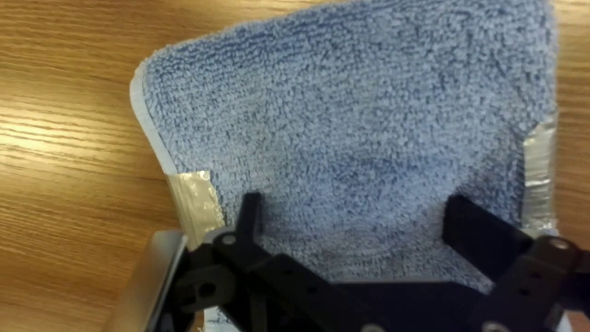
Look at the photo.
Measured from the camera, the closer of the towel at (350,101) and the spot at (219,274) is the spot at (219,274).
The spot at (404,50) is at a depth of 13.7 cm.
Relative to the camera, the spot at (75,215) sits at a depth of 21.4 cm.
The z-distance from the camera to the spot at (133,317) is 8.0 cm.
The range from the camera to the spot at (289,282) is 8.6 cm.
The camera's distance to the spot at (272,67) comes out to 14.4 cm.
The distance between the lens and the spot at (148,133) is 16.1 cm.
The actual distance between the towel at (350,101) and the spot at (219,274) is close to 8.7 cm.
